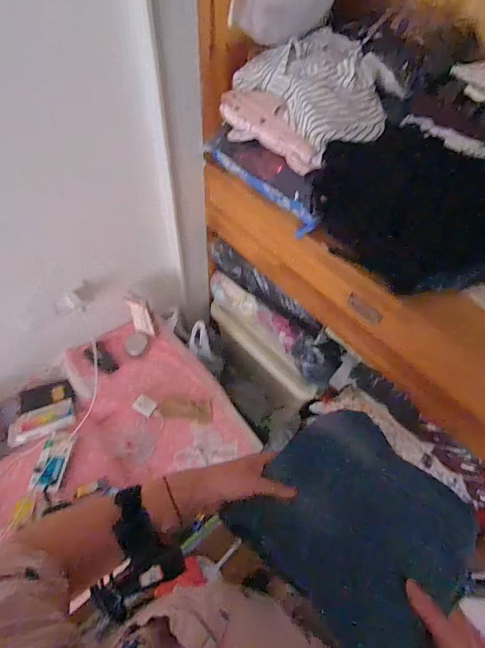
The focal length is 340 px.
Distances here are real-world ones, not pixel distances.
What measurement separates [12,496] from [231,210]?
939 millimetres

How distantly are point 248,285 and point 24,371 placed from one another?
70.5 cm

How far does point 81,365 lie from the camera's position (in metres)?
1.07

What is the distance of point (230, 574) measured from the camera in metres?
0.39

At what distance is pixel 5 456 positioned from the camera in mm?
895

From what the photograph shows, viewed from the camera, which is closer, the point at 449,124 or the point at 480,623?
the point at 449,124

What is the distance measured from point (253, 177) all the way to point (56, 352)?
0.74 metres

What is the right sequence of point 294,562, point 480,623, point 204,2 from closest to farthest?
1. point 294,562
2. point 204,2
3. point 480,623

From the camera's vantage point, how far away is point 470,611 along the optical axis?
922 mm

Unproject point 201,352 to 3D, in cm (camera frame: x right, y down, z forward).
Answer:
(-13.6, 9.2, 112.6)

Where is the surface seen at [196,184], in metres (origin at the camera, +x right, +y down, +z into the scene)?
(-0.121, -0.368, 0.902)

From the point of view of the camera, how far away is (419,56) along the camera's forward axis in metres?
0.67

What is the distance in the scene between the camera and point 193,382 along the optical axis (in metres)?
1.11

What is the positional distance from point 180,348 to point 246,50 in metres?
0.84

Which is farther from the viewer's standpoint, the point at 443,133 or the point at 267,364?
the point at 267,364

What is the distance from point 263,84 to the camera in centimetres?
69.5

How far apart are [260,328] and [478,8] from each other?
969 millimetres

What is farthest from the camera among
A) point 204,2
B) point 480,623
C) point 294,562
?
point 480,623

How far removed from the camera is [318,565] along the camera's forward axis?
39.5 cm

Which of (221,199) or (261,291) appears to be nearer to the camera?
(221,199)

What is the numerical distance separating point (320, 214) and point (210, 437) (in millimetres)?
673

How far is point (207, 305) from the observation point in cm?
131.7

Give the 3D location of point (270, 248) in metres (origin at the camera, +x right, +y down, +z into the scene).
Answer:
(0.071, -0.191, 0.871)
